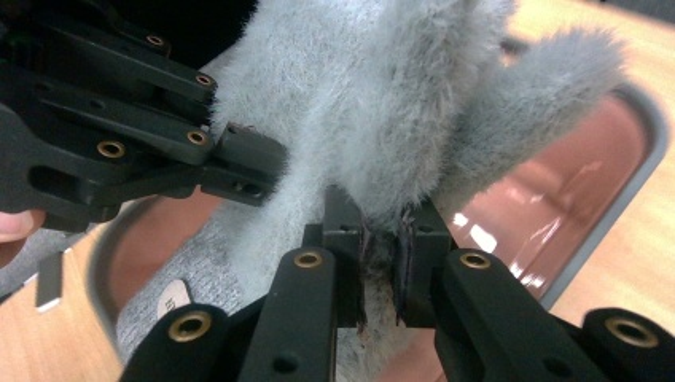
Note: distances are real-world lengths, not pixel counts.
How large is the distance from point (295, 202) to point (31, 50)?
0.293 ft

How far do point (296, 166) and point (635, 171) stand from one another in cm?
15.4

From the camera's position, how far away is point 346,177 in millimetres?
96

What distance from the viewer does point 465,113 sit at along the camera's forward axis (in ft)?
0.30

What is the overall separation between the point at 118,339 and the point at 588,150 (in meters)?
0.27

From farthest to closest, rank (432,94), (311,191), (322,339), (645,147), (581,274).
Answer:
1. (581,274)
2. (645,147)
3. (311,191)
4. (432,94)
5. (322,339)

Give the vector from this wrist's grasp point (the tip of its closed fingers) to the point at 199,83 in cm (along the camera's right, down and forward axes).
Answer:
(-6.0, -4.6, 1.5)

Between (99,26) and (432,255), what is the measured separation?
136 millimetres

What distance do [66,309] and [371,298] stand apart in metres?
0.30

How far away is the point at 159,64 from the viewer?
0.12m

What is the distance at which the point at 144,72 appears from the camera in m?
0.12

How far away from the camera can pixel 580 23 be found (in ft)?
1.00

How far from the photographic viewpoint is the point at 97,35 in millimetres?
113

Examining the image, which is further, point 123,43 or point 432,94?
point 123,43

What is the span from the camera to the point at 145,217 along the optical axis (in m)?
0.23

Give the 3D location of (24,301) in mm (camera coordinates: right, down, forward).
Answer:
(-260, 93, 287)

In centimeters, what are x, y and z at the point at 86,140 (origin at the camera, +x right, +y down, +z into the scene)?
(-6.5, -1.3, 8.9)

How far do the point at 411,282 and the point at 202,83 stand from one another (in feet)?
0.34

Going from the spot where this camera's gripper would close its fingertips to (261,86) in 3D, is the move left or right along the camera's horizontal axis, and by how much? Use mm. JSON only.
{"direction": "left", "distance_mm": 33}

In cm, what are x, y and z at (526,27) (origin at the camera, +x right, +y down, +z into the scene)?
(17.2, -14.8, 31.3)

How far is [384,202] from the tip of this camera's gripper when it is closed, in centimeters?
2.3

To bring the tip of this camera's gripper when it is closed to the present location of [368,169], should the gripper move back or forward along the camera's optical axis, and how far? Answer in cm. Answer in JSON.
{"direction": "back", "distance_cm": 2.2}

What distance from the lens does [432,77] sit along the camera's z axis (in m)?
0.08

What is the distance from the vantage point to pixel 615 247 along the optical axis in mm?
217

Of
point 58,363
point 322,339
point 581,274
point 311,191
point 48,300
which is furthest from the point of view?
point 48,300

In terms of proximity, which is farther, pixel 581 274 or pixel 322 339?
pixel 581 274
